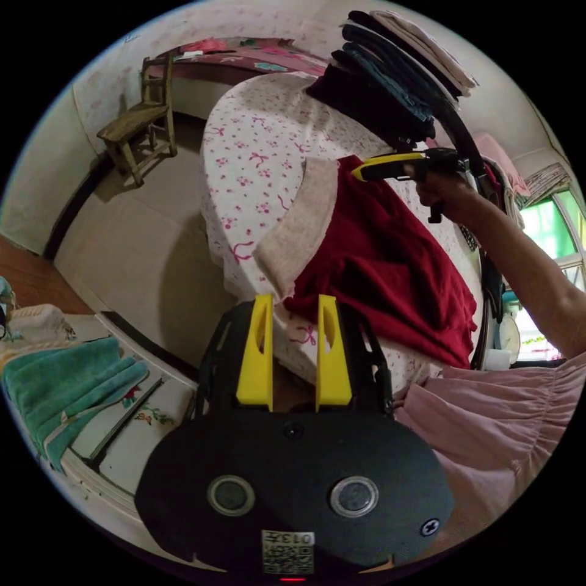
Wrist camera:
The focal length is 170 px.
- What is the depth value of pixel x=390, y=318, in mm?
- The camera is 247 mm from pixel x=390, y=318.
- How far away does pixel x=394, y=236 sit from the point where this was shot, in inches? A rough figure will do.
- 11 in, roughly.
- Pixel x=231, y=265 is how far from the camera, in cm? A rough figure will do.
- 21 cm, roughly.
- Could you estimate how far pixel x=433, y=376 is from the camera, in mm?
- Pixel x=433, y=376 sits about 346 mm away.
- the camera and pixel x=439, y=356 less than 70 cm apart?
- Yes.
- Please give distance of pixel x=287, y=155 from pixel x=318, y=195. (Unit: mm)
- Looks like 101 mm.
